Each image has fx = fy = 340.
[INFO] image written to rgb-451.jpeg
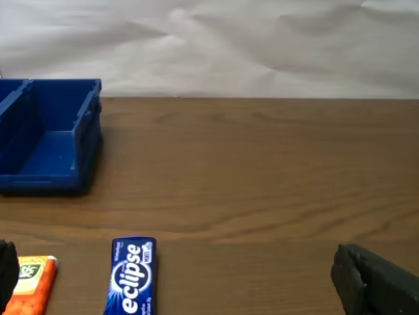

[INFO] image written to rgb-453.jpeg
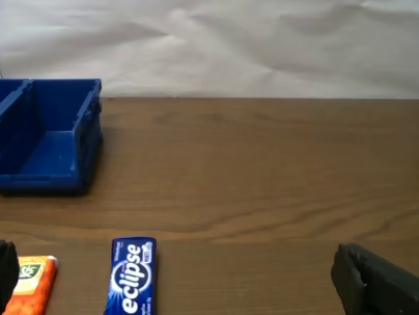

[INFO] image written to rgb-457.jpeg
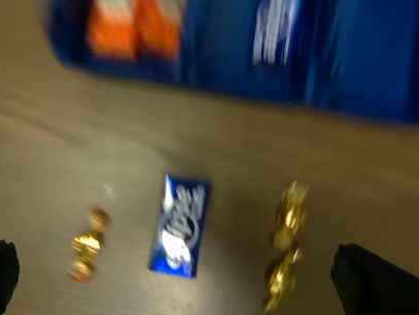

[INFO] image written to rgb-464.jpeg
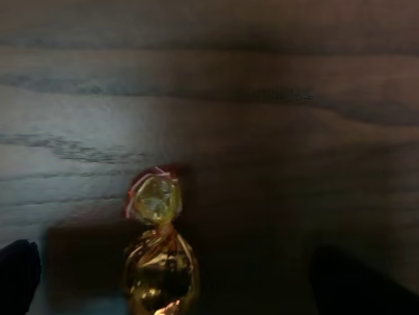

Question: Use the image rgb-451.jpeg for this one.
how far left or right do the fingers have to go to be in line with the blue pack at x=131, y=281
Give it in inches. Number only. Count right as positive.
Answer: -1.5

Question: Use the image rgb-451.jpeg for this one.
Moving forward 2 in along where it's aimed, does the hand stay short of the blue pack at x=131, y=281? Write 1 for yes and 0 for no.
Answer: 1

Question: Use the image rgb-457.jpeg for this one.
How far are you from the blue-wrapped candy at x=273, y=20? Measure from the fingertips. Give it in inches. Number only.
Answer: 10.5

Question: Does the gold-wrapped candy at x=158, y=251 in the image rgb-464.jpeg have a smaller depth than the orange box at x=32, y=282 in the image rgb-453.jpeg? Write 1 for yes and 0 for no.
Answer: 1

